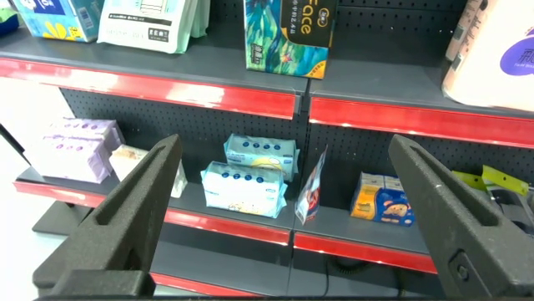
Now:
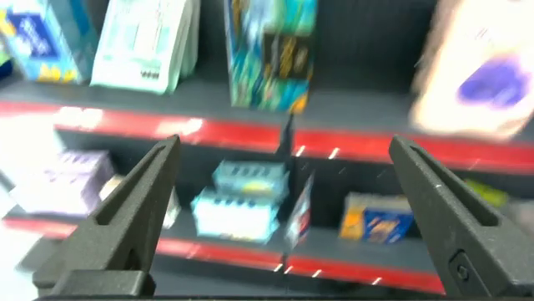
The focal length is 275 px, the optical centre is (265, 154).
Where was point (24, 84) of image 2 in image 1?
[28, 41]
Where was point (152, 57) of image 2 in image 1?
[161, 16]
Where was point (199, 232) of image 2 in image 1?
[208, 203]
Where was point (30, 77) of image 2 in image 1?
[35, 33]
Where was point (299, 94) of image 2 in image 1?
[320, 58]
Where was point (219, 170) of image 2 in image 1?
[228, 143]
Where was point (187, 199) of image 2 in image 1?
[194, 172]
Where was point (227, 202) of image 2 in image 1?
[235, 177]
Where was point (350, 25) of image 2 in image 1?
out of view
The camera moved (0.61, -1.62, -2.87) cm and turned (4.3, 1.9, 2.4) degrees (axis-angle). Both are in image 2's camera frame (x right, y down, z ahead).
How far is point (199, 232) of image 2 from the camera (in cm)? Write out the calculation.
Match in image 1: (208, 203)
Lens distortion: small
With the camera's turn undone = (208, 203) rotated by (-4.3, -1.9, -2.4) degrees = (200, 228)
Shift in y = 228 - 232 = -4 px, too small to triangulate
Depth by eye: about 77.1 cm
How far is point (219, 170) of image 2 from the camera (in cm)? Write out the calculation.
Match in image 1: (228, 143)
Lens distortion: small
With the camera's turn undone = (228, 143) rotated by (-4.3, -1.9, -2.4) degrees = (219, 165)
Shift in y = 165 - 170 = -5 px, too small to triangulate
Depth by eye: about 81.7 cm
